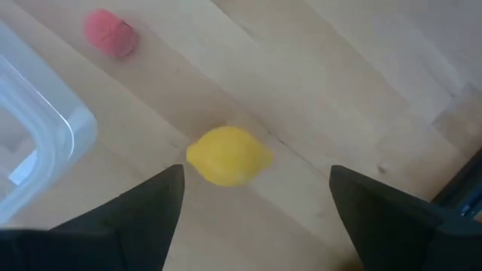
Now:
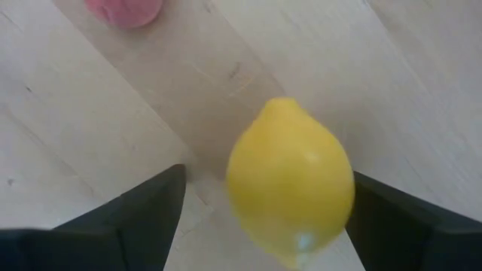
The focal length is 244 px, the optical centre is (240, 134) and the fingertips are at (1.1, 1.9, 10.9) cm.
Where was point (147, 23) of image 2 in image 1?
[129, 52]
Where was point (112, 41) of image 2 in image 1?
[112, 66]
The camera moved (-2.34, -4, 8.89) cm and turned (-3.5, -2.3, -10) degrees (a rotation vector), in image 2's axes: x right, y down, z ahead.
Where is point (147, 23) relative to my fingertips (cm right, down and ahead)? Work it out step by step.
Match in image 1: (129, 52)
Lens distortion: small, but there's too little parallax to triangulate reliably
Depth ~ 9.4 cm
Right of the camera = (x - centre x) * depth / focal length = (147 - 240) * 9.4 / 244 = -3.6 cm
Down from the camera = (y - centre y) * depth / focal length = (23 - 134) * 9.4 / 244 = -4.3 cm
From the fingertips = (right, down, depth) - fingertips = (-3.6, -4.3, 9.4) - (1.1, 1.9, 10.9) = (-4.7, -6.2, -1.5) cm
Between the fingers? no
